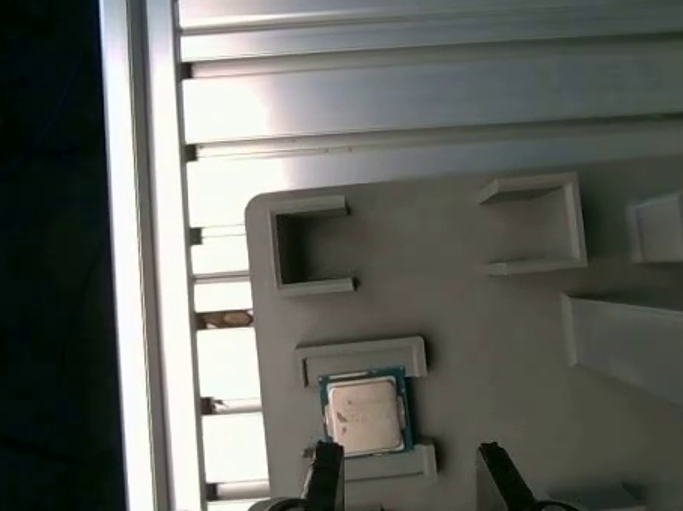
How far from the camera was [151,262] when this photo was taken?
11.28 inches

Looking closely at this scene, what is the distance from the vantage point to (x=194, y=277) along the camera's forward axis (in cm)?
28.5

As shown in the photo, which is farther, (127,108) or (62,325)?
(62,325)

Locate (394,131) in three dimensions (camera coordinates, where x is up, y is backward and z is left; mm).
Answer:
(59, -281, -26)

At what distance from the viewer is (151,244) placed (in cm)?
28.6

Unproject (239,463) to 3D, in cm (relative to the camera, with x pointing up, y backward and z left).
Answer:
(-9.7, -28.2, 4.7)

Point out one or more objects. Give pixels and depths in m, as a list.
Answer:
- cpu [364, 412]: 0.258 m
- grey plate [518, 337]: 0.270 m

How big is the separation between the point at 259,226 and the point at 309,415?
0.089m

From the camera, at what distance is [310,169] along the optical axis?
282 millimetres

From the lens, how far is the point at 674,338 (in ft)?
0.549

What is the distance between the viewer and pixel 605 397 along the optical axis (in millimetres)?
268

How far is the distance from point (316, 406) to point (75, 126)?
1.025 m

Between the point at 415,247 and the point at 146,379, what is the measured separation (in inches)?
5.50

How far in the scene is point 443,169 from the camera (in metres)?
0.279

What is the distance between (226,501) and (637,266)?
0.220m

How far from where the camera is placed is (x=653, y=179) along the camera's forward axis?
10.59 inches

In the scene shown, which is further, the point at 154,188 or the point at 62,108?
the point at 62,108
